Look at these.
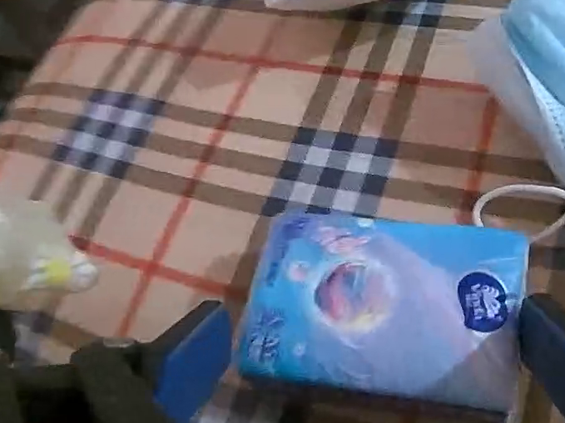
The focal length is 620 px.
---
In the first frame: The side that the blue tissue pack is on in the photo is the right.
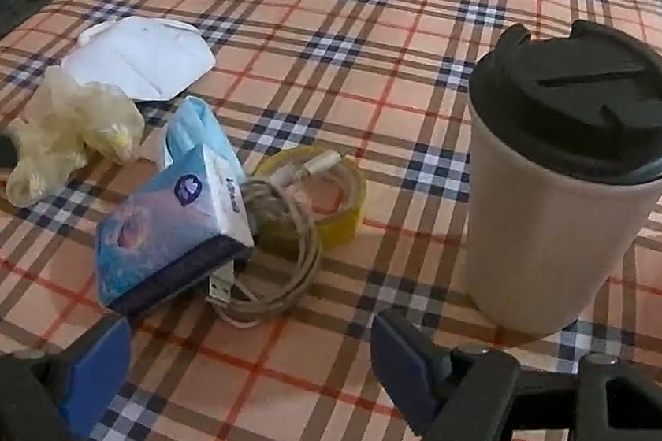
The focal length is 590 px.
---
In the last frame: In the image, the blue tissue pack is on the left.
